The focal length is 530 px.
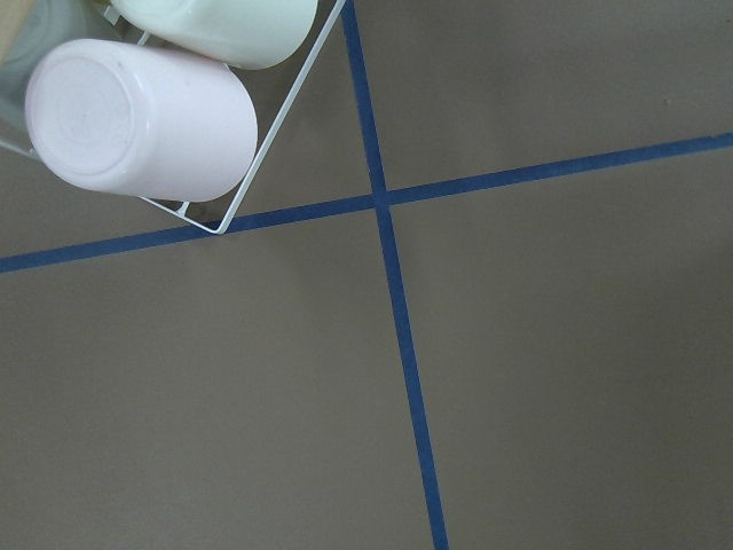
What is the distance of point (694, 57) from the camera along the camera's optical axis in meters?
0.366

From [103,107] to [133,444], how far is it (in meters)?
0.250

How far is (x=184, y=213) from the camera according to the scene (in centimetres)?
36.2

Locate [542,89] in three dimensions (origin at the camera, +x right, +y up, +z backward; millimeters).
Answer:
(120, 129, -365)

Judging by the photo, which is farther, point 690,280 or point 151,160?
point 690,280

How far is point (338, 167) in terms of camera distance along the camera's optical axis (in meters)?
0.364

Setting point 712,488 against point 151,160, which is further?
point 712,488

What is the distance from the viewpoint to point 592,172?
0.367m

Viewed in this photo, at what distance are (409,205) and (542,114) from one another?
11.1cm

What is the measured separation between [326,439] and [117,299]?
0.565ft

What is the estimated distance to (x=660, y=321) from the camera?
0.368m

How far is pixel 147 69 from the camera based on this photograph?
0.207 metres

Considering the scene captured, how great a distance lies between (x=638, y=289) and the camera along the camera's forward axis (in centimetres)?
36.8

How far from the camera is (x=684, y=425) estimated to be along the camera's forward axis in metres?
0.369

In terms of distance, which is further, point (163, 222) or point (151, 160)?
point (163, 222)

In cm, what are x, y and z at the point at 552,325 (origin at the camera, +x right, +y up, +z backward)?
(12.8, -3.3, -36.8)

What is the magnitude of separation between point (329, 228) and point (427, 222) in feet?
0.222

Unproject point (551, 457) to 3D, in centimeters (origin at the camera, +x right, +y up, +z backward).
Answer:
(12.8, -12.4, -36.9)

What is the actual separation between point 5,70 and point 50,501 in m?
0.293

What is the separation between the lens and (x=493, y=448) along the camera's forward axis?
1.209ft

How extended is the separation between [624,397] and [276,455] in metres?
0.244
